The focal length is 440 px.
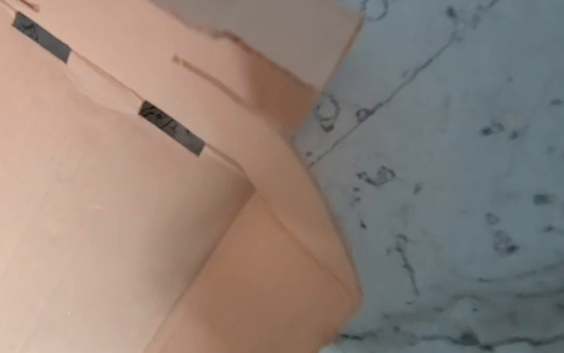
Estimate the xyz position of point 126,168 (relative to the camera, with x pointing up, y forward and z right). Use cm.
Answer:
(0.2, 12.1, -4.5)

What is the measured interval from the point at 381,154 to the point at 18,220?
10.6 centimetres

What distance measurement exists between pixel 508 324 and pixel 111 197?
0.328 ft

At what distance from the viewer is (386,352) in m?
0.120

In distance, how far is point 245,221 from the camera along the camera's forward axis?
118 mm

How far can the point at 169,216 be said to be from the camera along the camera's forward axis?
0.396ft

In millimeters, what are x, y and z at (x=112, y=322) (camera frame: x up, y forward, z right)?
(-41, 125, -51)

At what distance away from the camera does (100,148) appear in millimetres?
121

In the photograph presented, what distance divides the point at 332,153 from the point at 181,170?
0.128 feet

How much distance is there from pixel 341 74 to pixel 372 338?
0.201ft

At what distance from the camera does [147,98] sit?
0.113 metres

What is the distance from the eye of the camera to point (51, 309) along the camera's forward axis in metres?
0.126

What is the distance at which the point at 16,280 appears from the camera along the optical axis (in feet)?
0.415

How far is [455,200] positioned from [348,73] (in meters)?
0.036

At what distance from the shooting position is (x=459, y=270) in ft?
0.376

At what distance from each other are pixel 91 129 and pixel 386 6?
0.080 m

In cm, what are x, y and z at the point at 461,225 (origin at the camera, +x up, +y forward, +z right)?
(-1.1, 11.3, 3.7)

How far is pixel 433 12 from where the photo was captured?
0.360 feet
